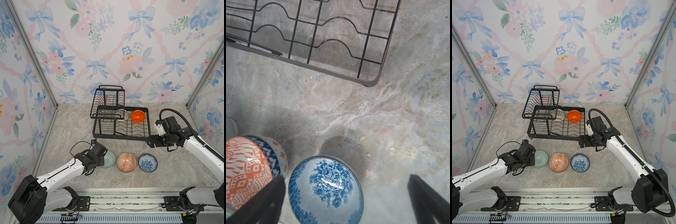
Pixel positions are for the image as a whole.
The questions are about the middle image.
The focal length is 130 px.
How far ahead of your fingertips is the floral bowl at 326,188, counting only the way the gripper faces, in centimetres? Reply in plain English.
About 9.0cm.
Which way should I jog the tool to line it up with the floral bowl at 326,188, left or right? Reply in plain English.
My answer: left.
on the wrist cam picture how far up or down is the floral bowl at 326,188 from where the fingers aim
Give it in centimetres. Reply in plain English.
Jog 14.5cm down.
